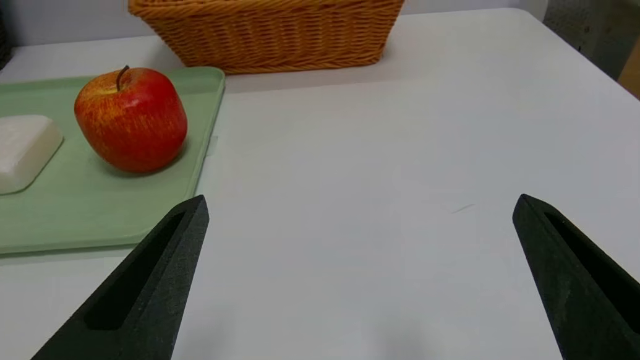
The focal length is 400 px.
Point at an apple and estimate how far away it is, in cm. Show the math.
Location: (130, 116)
Endpoints: (111, 72), (155, 169)
Size in pixels = √((155 − 111)² + (169 − 72)²) = 107 px
True size ≈ 8.2 cm
Distance = focal length × true size / size in pixels = 400 × 8.2 / 107 = 30.7 cm
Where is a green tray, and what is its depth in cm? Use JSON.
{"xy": [89, 206], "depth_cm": 30.9}
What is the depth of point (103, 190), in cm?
32.2
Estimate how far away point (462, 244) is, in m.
0.261
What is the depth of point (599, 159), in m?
0.314
